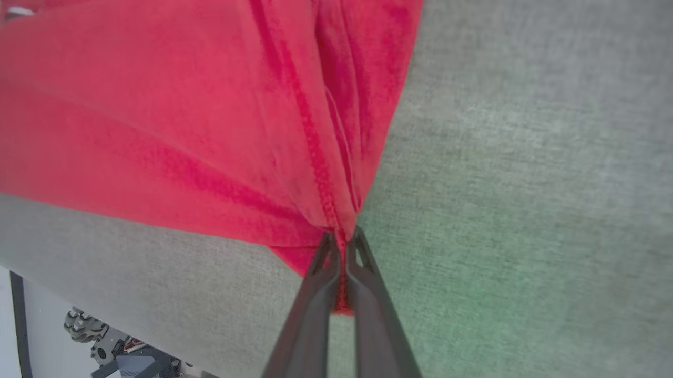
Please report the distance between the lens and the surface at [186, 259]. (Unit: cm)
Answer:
14.4 cm or so.
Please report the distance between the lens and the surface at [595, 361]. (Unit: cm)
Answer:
9.5 cm or so.
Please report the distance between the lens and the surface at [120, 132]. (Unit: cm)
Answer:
11.8 cm or so.
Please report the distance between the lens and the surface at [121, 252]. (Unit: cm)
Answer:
16.1 cm or so.
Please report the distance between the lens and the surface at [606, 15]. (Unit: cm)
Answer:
7.5 cm or so.
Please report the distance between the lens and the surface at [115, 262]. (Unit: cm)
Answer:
16.6 cm or so.
